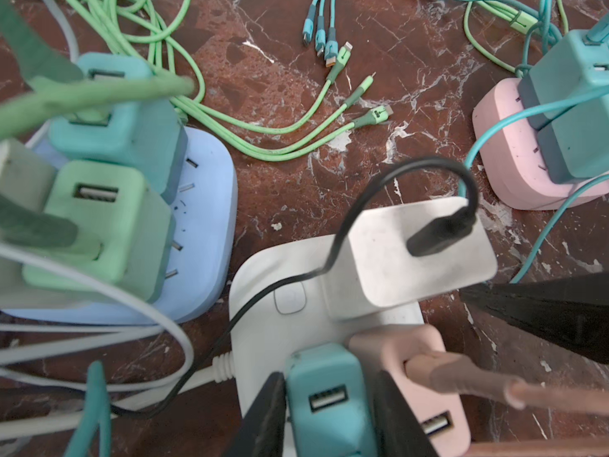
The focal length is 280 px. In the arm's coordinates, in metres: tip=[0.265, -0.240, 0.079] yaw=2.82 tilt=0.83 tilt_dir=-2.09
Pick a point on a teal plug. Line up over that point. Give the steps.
Teal plug: at (140, 140)
Going straight down, the gripper lands at: (327, 390)
Gap right in the image ≈ -0.071 m
Gap up in the image ≈ 0.080 m
Image right, in the arm's axes = (cos(yaw), sin(yaw)) = (cos(2.82), sin(2.82)) = (-0.949, 0.316)
Image up, in the arm's axes = (-sin(yaw), cos(yaw)) = (-0.316, -0.949)
Move = gap right × image right + gap up × image up = -0.071 × (-0.949, 0.316) + 0.080 × (-0.316, -0.949) = (0.042, -0.098) m
Goal = tip + move = (0.265, -0.240) + (0.042, -0.098) = (0.307, -0.338) m
Length of the move = √(0.042² + (-0.098)²) = 0.107 m
Lined up before the move (within 0.02 m)? 0.107 ≥ 0.02, so no
